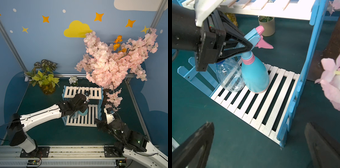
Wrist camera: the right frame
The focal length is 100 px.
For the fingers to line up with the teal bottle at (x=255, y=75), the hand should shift 6 mm to the left.
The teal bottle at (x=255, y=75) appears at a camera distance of 307 mm.
